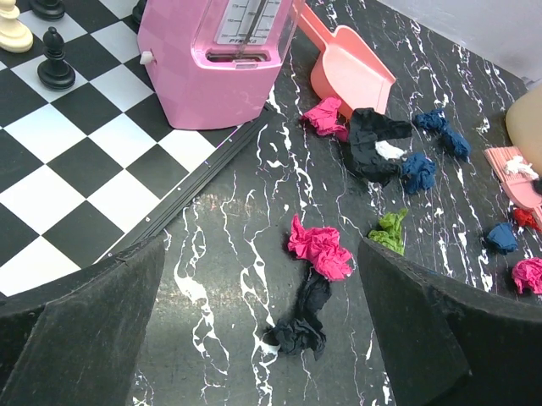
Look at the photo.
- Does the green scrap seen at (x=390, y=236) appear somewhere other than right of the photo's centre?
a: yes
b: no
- b
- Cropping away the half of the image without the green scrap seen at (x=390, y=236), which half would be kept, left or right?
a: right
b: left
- a
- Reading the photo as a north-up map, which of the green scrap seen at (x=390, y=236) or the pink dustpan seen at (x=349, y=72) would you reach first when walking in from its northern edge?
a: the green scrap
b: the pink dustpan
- b
